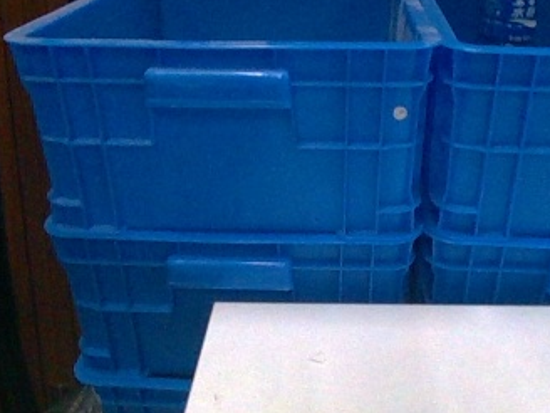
<question>What is the direct line distance between pixel (47,338) and pixel (352,177) (meters)? A rough figure will do. Just the number.</question>
<answer>0.73</answer>
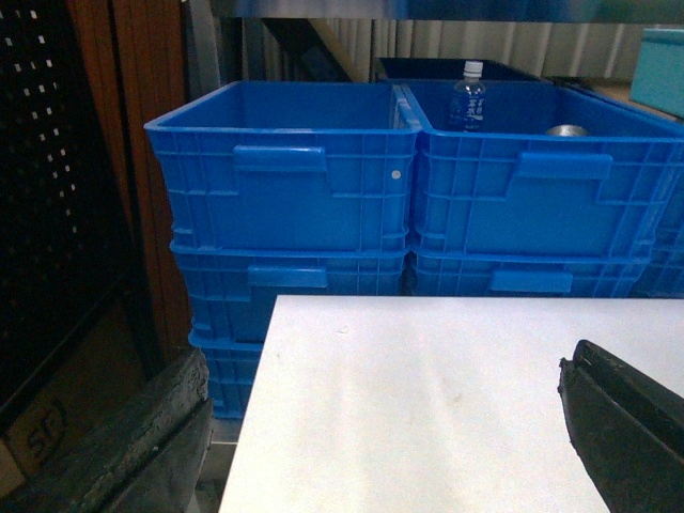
<question>What is the direct line distance between pixel (89,332) and pixel (81,158) (meters)? A rough figure will do. Just the number.</question>
<answer>0.35</answer>
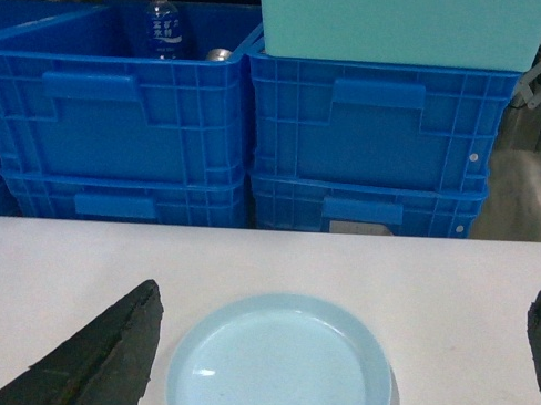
<question>What is the direct line distance between pixel (94,256) and pixel (110,226) (meters)? A rough figure will do. Just the number.</question>
<answer>0.06</answer>
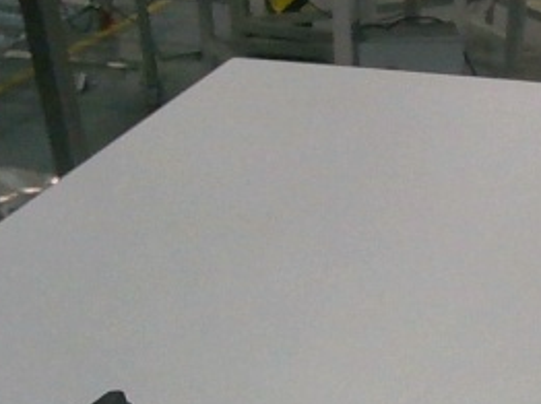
<question>What is the direct line distance between pixel (77,192) and pixel (438,390) (meters)? A rough figure will do. Just the number.</question>
<answer>0.40</answer>
